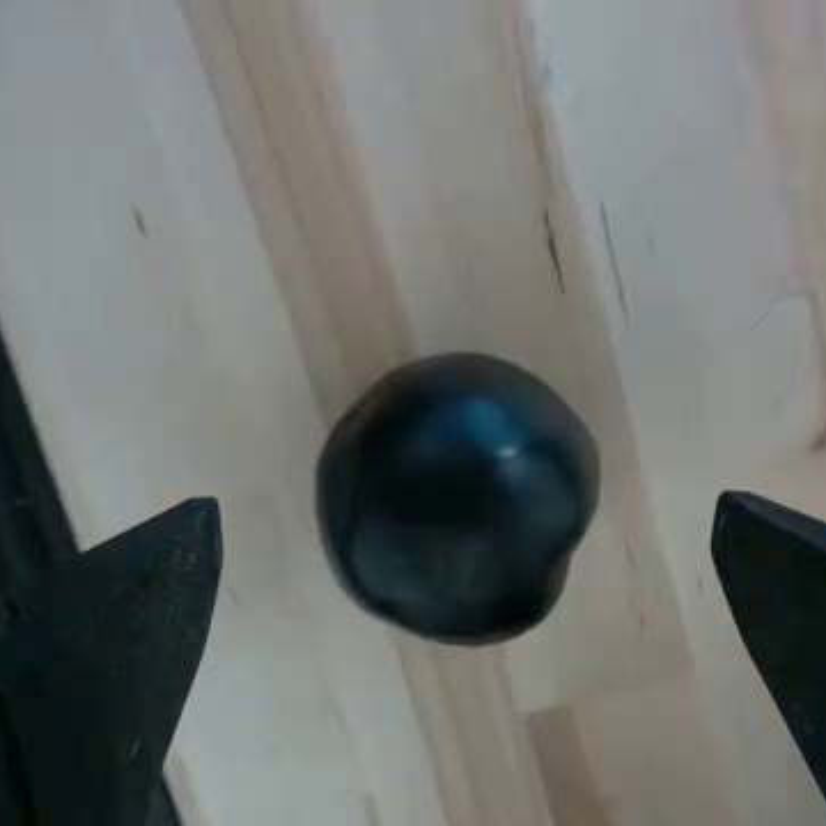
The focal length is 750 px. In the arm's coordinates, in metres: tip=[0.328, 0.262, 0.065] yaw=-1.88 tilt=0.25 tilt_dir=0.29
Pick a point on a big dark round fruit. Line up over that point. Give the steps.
Big dark round fruit: pixel (457, 466)
Where the gripper would land: (494, 493)
Gap right in the picture: about -0.007 m
Gap up in the picture: about 0.004 m
Picture right, in the arm's axes = (cos(yaw), sin(yaw)) = (cos(-1.88), sin(-1.88)) = (-0.304, -0.953)
Picture up, in the arm's axes = (-sin(yaw), cos(yaw)) = (0.953, -0.304)
Move = gap right * picture right + gap up * picture up = -0.007 * (-0.304, -0.953) + 0.004 * (0.953, -0.304) = (0.006, 0.005) m
New position = tip + move = (0.328, 0.262) + (0.006, 0.005) = (0.334, 0.267) m
Distance to move = sqrt(0.006^2 + 0.005^2) = 0.008 m
Lined up to begin with (within 0.02 m)? 0.008 < 0.02, so yes
